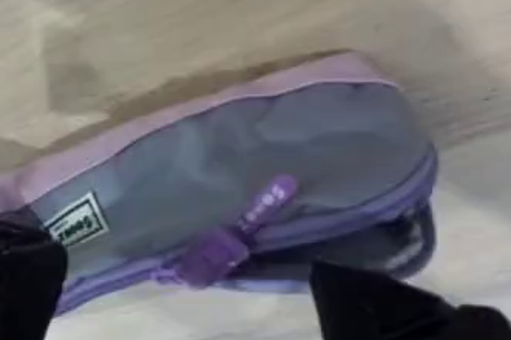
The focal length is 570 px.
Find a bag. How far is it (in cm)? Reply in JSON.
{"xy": [297, 144], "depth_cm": 22.3}
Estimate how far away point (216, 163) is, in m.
0.232
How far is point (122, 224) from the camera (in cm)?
24.6
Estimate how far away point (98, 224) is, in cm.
25.3
